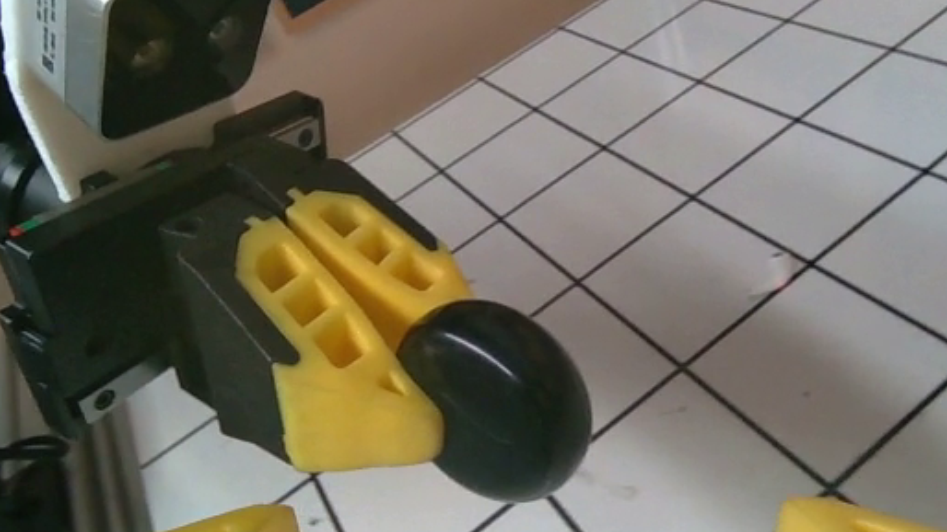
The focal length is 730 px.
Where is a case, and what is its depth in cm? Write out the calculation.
Position in the image: (494, 400)
Edges: (467, 300), (536, 498)
Size in pixels = sqrt((536 - 467)^2 + (498 - 300)^2) = 210 px
Physical size: about 4.6 cm
Distance = focal length * physical size / size in pixels = 730 * 4.6 / 210 = 16.0 cm
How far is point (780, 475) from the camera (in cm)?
34.0
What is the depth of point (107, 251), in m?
0.167
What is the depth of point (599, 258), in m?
0.481
